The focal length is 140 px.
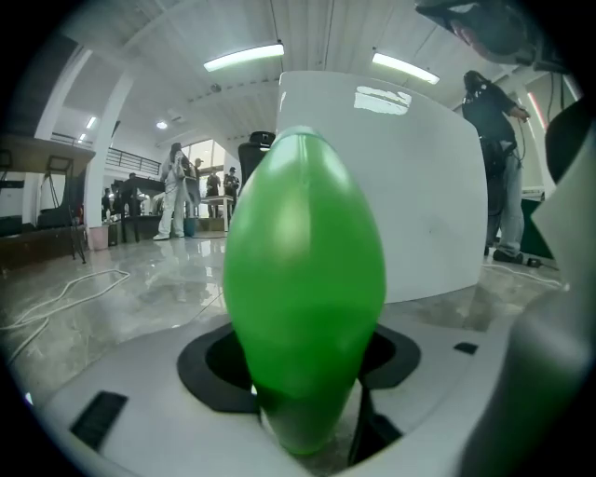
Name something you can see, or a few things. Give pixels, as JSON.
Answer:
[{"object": "cleaner bottle", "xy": [302, 279]}]

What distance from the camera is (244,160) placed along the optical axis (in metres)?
1.28

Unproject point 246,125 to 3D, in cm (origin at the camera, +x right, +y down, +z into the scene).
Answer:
(-148.4, -316.1, 312.5)

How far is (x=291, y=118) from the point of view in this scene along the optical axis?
0.24m

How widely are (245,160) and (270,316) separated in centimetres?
157.4

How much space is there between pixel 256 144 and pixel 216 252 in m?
1.14

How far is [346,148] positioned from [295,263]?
289mm

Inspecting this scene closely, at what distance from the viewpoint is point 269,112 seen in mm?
2700

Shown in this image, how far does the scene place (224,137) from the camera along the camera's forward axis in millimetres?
3528

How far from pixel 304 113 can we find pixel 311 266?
0.32 m

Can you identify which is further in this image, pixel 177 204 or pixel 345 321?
pixel 177 204

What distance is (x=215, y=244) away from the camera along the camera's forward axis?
1.21 m

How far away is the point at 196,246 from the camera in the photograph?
1102mm

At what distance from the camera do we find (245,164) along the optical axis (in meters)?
1.29

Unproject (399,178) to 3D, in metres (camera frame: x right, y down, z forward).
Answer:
(0.221, -0.135, 0.259)

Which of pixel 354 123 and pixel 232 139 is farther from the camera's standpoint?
pixel 232 139

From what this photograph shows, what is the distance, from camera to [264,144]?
127.9 centimetres
